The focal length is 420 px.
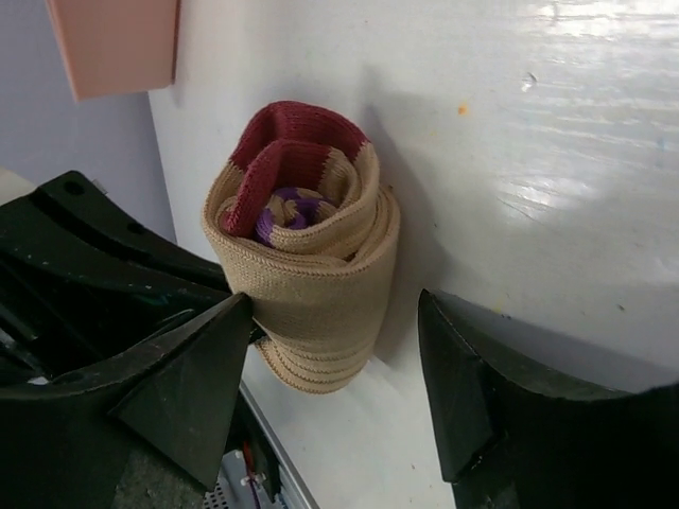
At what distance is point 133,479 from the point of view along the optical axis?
0.238ft

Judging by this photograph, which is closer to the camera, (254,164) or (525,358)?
(525,358)

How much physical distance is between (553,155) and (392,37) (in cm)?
6.7

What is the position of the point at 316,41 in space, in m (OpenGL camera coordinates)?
(-0.013, 0.086, -0.170)

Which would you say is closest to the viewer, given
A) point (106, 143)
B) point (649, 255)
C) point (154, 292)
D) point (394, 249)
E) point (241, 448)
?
point (649, 255)

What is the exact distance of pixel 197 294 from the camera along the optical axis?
16.8 cm

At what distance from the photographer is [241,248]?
129 millimetres

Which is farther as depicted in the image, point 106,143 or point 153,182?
point 153,182

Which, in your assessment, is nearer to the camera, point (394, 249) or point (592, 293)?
point (592, 293)

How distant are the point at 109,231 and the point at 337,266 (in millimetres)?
115

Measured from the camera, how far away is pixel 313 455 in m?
0.309

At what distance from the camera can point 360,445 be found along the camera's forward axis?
0.760 ft

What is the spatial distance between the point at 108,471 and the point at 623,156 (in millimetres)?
110

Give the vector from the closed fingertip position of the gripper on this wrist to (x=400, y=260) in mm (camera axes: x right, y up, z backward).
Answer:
(25, 15, -9)

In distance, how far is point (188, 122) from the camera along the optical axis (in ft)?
1.264

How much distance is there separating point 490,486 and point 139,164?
632 mm

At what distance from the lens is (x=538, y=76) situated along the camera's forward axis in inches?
3.74

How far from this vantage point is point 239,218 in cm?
13.2

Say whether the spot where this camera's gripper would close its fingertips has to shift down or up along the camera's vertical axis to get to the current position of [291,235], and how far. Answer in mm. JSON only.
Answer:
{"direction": "up", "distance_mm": 23}

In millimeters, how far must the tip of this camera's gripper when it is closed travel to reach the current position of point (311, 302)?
17

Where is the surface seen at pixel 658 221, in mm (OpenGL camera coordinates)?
(61, 6, -82)

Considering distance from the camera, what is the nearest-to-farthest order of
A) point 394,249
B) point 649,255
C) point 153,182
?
point 649,255
point 394,249
point 153,182

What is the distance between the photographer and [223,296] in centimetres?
16.9

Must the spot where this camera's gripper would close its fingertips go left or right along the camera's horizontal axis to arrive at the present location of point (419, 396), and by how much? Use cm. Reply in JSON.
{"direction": "right", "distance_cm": 3.4}

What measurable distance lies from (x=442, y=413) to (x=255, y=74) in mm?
201

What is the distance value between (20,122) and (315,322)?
56.4cm

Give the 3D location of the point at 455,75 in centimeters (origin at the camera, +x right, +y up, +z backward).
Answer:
(3.0, 4.9, -11.5)
